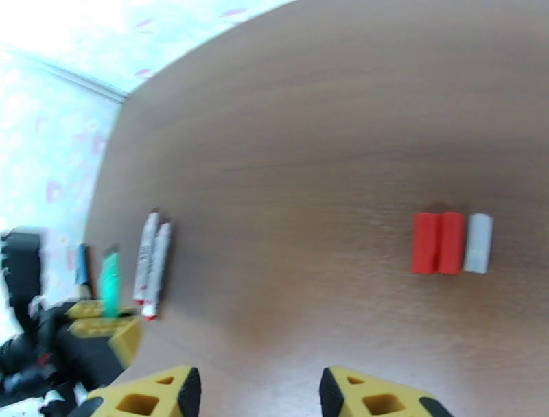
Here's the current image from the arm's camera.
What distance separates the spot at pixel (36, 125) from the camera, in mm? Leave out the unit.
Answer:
508
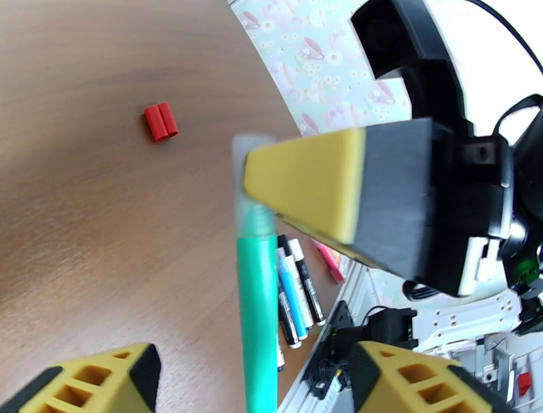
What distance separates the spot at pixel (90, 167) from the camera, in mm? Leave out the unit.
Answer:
212
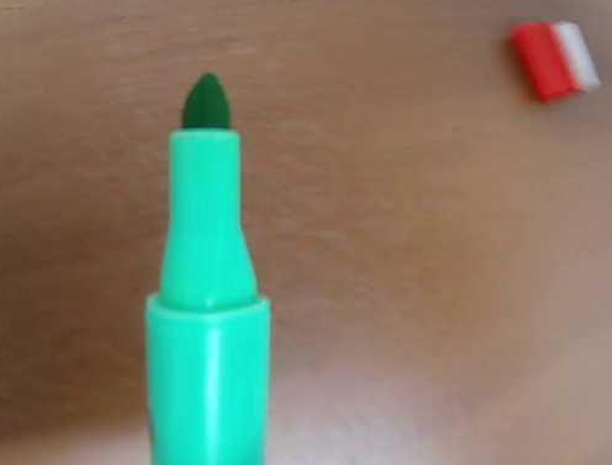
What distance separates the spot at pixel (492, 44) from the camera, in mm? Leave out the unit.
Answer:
225
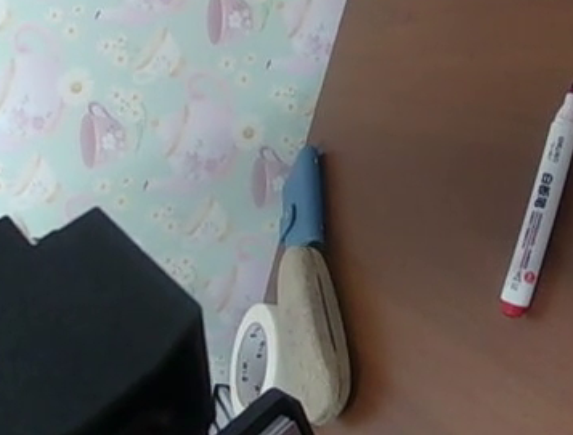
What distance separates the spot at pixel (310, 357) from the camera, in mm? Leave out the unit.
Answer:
514
